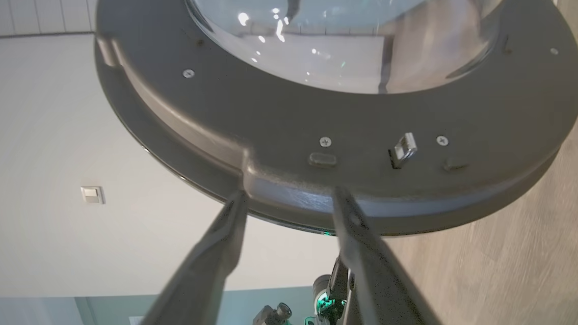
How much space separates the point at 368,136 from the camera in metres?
0.144

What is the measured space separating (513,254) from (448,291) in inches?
10.06

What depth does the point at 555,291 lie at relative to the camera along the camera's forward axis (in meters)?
0.441

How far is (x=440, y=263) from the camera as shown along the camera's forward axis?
0.762 metres

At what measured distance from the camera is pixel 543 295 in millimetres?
463

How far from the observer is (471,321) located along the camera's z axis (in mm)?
629

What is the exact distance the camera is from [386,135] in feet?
0.477

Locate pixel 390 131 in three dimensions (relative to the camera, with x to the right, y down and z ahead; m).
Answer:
(0.060, -0.018, 0.147)

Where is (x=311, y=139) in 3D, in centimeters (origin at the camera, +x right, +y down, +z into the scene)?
(1.2, -1.2, 13.7)

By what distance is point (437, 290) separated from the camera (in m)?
0.767

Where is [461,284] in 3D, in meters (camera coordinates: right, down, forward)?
(0.480, 0.341, 0.678)

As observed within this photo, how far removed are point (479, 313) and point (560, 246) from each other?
279 millimetres

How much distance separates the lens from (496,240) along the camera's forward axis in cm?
58.3

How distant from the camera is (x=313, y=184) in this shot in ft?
0.415

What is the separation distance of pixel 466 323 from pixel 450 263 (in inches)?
6.14

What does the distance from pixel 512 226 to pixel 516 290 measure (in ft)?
0.452
